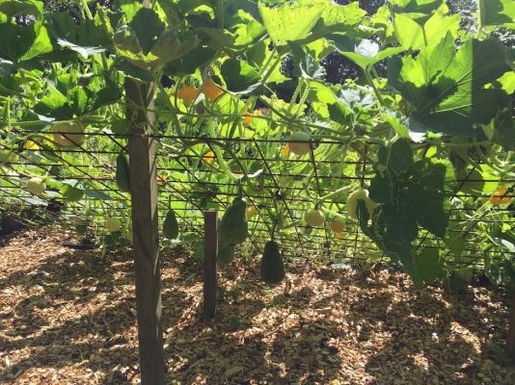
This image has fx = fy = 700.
**Question:** So which is further, the large green leaf at (451, 85) or the wooden post at (146, 231)? Tell me briefly.
**Answer:** Probably the wooden post.

**Question:** Guess how far the green gourd at (234, 223) is from the lens. Tell me briefly.
**Answer:** Looks like 2.36 m.

**Question:** Does pixel (433, 56) fall at a range of less than 1 m from the camera?
**Answer:** no

**Question:** So how far is pixel (430, 19) from the large green leaf at (451, 85)? Tell me briefly.
**Answer:** approx 0.20 m

**Question:** Estimate depth: pixel (430, 19). Tell me briefly.
**Answer:** 1.85 m from the camera.

**Question:** Compute the depth of pixel (136, 13) in camera coordinates. Tell me briefly.
**Answer:** Roughly 1.85 m.

